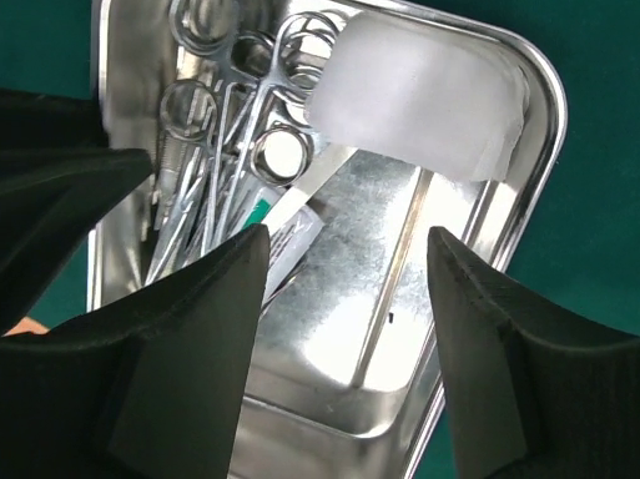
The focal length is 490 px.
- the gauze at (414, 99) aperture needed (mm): 50
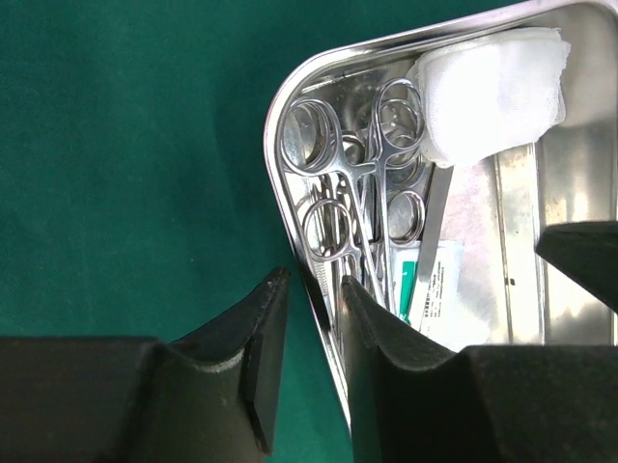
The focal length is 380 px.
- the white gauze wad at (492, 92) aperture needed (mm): 50
